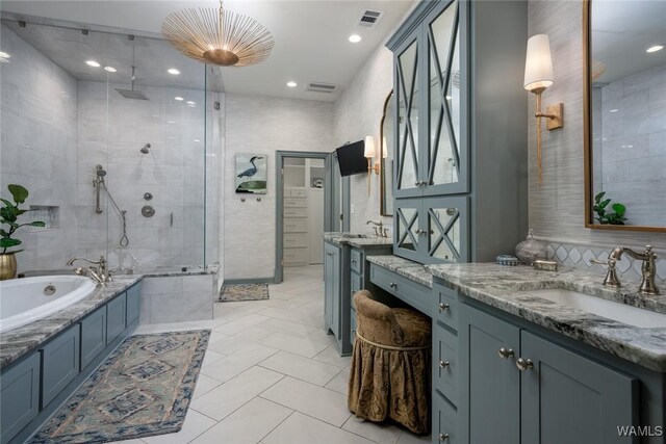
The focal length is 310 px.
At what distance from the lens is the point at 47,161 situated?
378 centimetres

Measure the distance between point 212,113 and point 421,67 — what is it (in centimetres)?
370

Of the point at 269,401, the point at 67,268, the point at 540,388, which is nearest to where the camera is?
the point at 540,388

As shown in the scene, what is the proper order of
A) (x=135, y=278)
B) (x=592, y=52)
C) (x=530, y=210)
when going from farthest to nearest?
(x=135, y=278) → (x=530, y=210) → (x=592, y=52)

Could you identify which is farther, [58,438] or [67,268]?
[67,268]

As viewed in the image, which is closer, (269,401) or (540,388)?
(540,388)

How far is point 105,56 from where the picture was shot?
12.9 feet

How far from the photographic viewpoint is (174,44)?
2.71 meters

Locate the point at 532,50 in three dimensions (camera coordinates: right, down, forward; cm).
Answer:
(94, -81, 147)

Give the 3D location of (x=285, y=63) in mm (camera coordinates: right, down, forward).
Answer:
(-637, -2129, 4191)

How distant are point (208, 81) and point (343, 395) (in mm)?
4221

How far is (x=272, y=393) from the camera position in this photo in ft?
7.06

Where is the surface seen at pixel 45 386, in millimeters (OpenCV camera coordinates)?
(-1641, 938, 1776)

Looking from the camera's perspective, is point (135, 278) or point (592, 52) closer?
point (592, 52)

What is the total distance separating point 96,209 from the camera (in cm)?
429

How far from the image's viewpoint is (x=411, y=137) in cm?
227

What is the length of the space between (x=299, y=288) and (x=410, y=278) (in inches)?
142

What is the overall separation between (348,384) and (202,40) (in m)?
3.05

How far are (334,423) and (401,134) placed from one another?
2038 mm

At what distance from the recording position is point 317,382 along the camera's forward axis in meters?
2.30

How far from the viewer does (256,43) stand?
113 inches

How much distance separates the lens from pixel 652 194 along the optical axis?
114cm

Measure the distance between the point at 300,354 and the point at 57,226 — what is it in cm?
365
